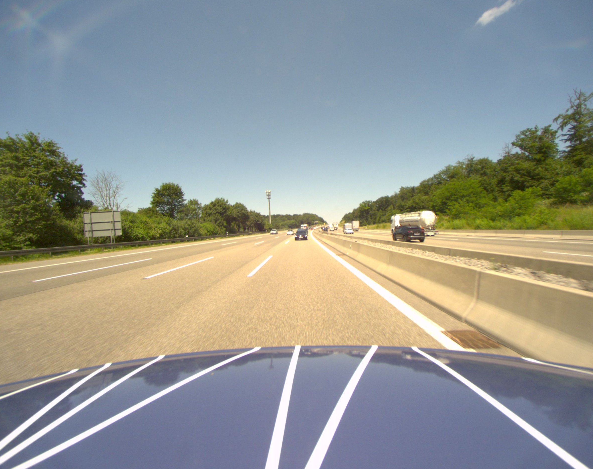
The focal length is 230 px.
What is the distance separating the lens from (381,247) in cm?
1157

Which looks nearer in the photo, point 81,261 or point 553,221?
point 81,261

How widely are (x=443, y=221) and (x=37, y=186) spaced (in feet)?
156

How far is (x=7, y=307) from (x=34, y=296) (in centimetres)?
106

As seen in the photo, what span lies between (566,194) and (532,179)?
17.2 m

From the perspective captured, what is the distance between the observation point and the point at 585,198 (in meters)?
27.9

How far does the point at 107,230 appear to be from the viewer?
73.1 feet

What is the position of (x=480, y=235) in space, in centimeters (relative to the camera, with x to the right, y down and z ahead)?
(2438, 14, 2978)

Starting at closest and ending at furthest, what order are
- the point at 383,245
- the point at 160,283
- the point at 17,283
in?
the point at 160,283 < the point at 17,283 < the point at 383,245

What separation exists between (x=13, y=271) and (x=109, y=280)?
738 centimetres

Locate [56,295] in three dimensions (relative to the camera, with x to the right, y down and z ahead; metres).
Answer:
(-6.64, 1.70, 6.37)

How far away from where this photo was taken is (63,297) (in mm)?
6166

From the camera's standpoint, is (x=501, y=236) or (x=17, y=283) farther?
(x=501, y=236)

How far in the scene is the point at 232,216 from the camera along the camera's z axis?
7393 cm

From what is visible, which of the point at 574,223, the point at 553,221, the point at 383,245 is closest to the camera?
the point at 383,245

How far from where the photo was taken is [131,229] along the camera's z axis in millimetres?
30218

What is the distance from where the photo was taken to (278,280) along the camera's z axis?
24.7 ft

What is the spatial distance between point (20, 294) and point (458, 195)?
2840 inches

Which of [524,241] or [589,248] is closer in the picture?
[589,248]

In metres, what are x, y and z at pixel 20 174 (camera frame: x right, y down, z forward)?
(-27.28, -5.89, 22.59)

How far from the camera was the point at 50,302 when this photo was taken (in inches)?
226

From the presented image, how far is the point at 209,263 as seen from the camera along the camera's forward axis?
39.4ft

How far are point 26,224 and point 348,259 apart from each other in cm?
2634
